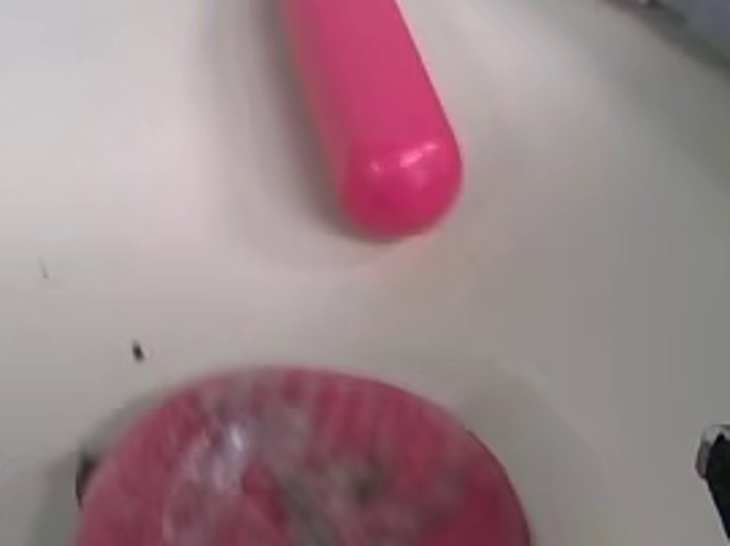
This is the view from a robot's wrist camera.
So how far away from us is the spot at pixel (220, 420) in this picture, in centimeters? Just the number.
12.3
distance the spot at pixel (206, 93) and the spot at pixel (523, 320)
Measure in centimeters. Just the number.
6.4
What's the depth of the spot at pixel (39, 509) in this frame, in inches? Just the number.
4.9
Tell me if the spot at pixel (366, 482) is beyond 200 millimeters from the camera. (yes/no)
no
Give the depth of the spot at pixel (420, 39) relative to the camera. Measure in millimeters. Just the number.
191
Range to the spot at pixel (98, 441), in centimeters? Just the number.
13.2
